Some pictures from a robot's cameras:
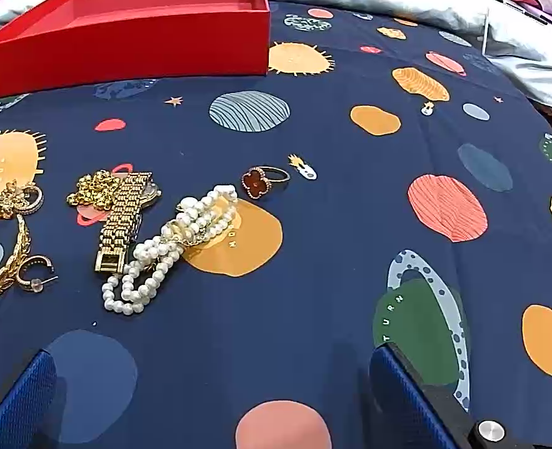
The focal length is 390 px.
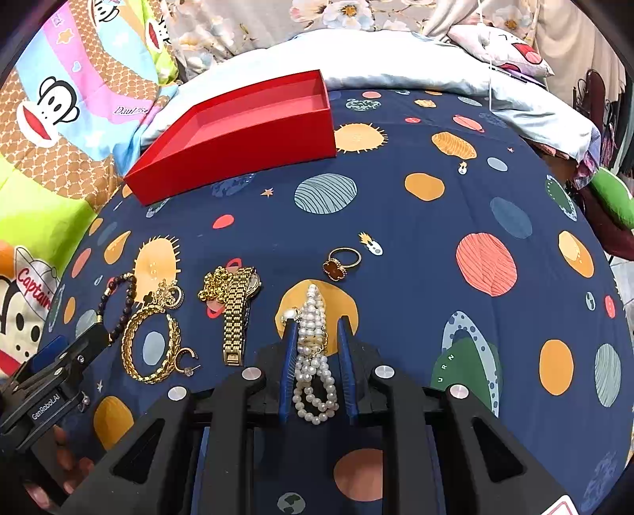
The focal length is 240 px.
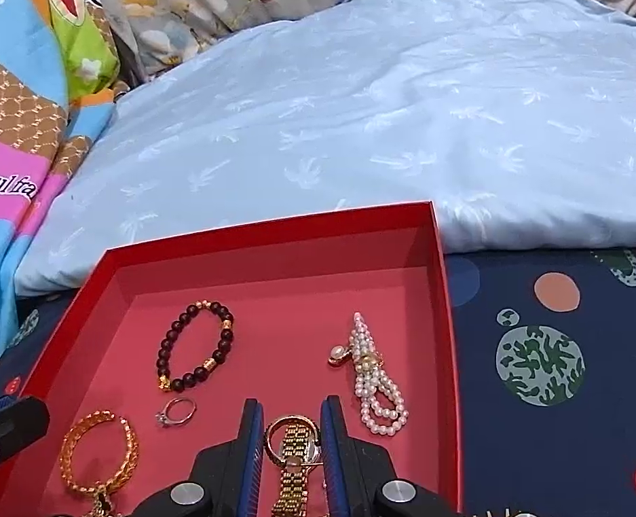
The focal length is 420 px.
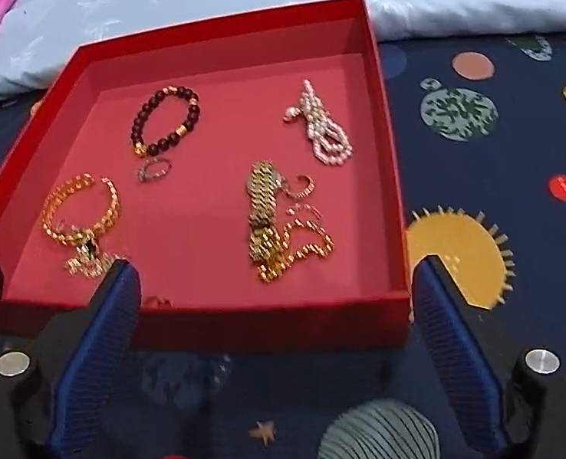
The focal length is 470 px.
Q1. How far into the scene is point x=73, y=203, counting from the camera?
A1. about 30.5 cm

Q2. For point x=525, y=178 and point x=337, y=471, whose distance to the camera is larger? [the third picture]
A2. point x=525, y=178

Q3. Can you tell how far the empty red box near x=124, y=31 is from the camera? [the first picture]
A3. about 23.1 cm

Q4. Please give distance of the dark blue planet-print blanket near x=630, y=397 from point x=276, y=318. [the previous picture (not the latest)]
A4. about 21.6 cm

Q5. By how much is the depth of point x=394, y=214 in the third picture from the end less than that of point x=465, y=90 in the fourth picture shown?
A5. 13.5 cm

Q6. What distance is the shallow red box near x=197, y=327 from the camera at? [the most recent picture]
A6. about 19.8 cm

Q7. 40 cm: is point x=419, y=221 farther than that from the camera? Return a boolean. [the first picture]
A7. false

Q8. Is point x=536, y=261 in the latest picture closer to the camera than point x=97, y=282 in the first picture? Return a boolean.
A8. false

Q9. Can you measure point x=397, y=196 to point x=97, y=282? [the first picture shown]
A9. about 14.7 cm

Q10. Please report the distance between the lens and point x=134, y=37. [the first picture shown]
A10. about 23.5 cm

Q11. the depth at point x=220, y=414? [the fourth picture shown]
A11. about 20.5 cm

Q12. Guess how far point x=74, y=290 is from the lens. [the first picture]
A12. about 13.8 cm

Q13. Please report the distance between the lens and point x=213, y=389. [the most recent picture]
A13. about 21.2 cm

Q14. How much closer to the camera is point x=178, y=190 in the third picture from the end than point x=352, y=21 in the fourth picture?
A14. 9.4 cm

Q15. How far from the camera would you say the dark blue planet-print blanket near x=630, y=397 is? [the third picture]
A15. about 16.4 cm

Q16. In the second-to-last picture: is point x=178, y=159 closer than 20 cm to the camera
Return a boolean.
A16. false

